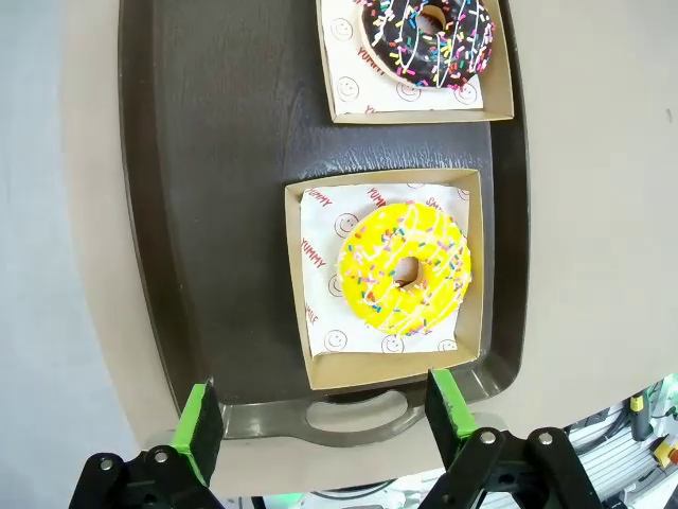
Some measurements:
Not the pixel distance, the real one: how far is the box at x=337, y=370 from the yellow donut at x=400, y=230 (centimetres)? 11.4 centimetres
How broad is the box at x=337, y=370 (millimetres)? 135 millimetres
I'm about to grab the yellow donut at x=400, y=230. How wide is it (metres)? 0.091 metres
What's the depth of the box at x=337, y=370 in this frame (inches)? 10.9 inches
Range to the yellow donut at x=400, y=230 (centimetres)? 24.2 centimetres
